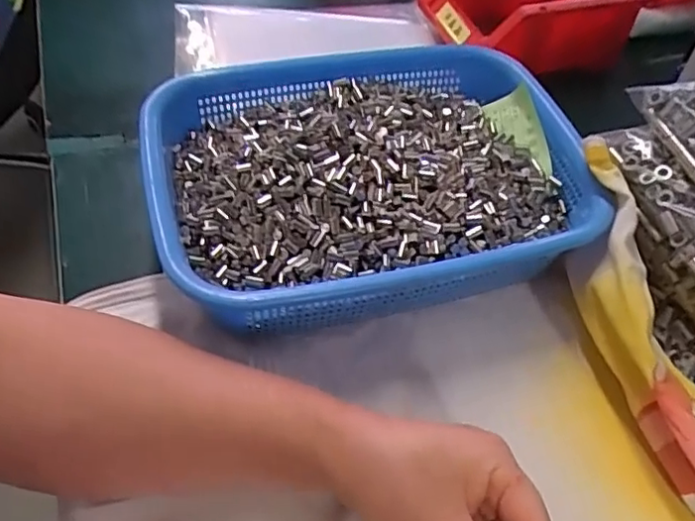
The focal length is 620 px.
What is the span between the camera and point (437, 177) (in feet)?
1.339

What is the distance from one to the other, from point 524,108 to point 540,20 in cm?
10.6

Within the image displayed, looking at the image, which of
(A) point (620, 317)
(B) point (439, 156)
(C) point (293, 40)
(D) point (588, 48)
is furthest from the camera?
(C) point (293, 40)

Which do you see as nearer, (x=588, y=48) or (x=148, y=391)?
(x=148, y=391)

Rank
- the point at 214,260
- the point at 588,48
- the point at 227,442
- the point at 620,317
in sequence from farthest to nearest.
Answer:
the point at 588,48 → the point at 214,260 → the point at 620,317 → the point at 227,442

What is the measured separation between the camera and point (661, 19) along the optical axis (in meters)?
0.636

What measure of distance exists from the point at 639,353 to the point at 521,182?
0.481ft

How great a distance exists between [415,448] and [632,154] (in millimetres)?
237

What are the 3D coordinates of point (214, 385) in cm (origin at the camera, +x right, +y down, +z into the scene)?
(-6.5, 6.2, 30.6)

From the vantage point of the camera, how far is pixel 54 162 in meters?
0.467

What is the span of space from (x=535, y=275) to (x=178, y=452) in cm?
25.8

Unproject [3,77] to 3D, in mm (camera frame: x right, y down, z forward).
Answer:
(-581, -309, 1057)

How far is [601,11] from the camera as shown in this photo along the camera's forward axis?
0.531 m

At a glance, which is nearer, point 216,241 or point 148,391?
point 148,391

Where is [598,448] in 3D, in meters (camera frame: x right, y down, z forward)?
(0.152, 0.114, 0.371)

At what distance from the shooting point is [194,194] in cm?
40.3

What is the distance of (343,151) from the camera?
405 millimetres

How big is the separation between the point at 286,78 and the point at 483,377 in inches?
10.06

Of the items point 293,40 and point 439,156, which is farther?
point 293,40

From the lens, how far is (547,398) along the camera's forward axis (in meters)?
0.383

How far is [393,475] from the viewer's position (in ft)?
0.922

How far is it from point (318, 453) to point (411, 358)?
0.371ft

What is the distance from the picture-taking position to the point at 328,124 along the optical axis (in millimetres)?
422
